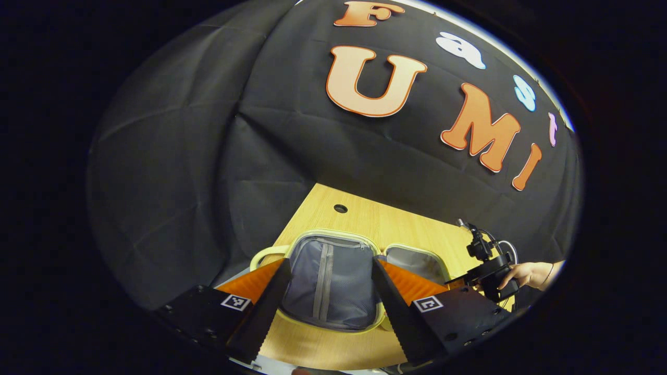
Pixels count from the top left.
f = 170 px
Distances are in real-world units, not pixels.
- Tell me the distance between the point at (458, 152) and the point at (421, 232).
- roughly 29.1 cm
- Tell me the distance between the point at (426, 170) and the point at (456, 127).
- roughly 18.2 cm
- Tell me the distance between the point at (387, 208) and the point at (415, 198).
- roughly 10.5 cm
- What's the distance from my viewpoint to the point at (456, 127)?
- roughly 33.5 cm
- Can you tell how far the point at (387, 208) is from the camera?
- roughly 51.3 cm
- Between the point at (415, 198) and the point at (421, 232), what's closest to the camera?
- the point at (421, 232)
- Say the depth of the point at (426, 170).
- roughly 45.8 cm
